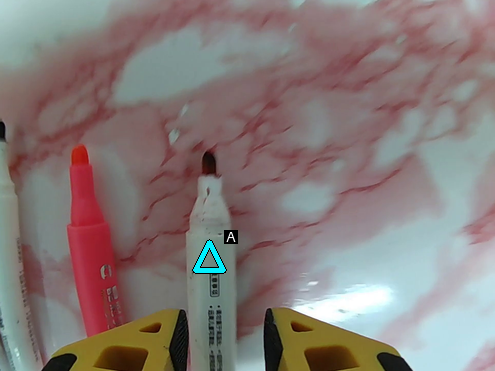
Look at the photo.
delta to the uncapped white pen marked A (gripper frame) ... right 0.001 m, up 0.005 m and forward 0.018 m
